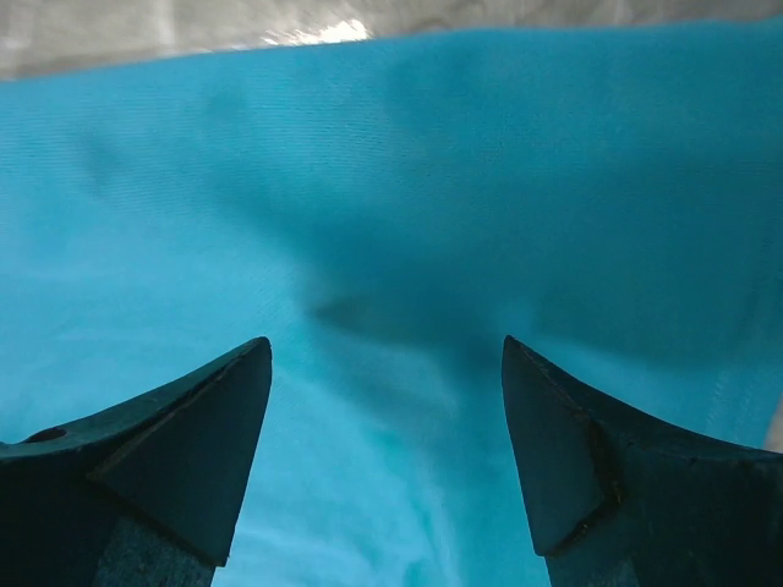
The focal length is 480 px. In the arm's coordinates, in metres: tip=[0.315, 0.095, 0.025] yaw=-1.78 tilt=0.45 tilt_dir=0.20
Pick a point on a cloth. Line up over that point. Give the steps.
Cloth: pixel (382, 207)
Going straight down, the gripper lands at: (396, 320)
Gap right in the picture ≈ -0.004 m
Gap up in the picture ≈ 0.040 m
Picture right, in the arm's axes = (cos(yaw), sin(yaw)) = (cos(-1.78), sin(-1.78)) = (-0.208, -0.978)
Picture up, in the arm's axes = (-sin(yaw), cos(yaw)) = (0.978, -0.208)
Move = gap right × picture right + gap up × picture up = -0.004 × (-0.208, -0.978) + 0.040 × (0.978, -0.208) = (0.040, -0.004) m
Target = tip + move = (0.315, 0.095) + (0.040, -0.004) = (0.355, 0.091) m
Distance to move = √(0.040² + (-0.004)²) = 0.040 m
Lined up before the move (within 0.02 m)? 0.040 ≥ 0.02, so no
